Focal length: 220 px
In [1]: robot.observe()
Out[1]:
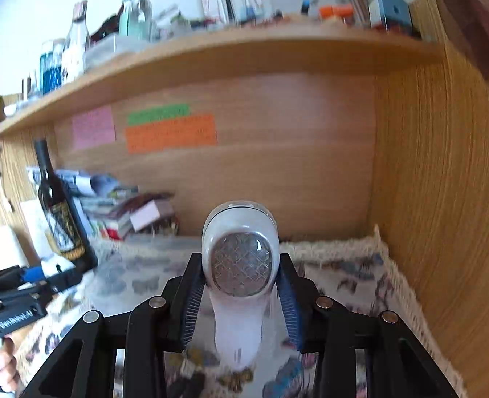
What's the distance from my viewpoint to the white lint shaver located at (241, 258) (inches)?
4.3 inches

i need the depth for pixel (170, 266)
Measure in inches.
15.3 inches

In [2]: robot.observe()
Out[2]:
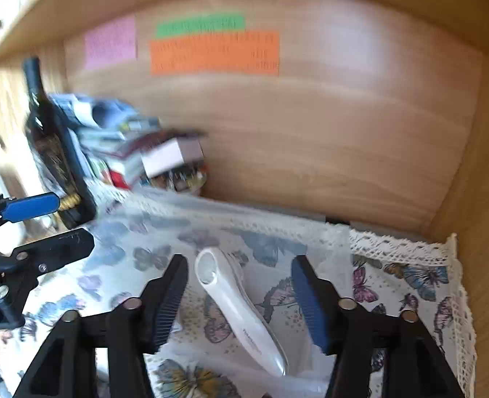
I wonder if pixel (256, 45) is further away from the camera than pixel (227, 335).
yes

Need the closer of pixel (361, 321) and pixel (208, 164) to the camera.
pixel (361, 321)

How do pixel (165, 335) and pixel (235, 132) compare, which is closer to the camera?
pixel (165, 335)

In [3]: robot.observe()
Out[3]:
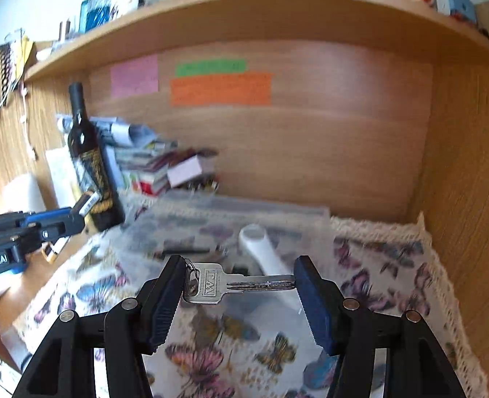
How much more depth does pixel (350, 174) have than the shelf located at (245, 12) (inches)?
8.5 inches

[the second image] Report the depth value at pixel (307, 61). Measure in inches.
9.6 inches

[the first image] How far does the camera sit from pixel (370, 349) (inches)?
2.4 inches

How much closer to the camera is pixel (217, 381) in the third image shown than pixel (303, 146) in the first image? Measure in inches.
9.4 inches

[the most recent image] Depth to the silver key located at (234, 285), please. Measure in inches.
4.4 inches

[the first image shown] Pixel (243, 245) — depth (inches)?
4.3 inches

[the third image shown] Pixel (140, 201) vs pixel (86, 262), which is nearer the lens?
pixel (86, 262)

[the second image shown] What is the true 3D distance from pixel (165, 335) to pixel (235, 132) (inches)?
12.1 inches

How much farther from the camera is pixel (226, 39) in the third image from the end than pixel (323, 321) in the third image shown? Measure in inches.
3.9 inches

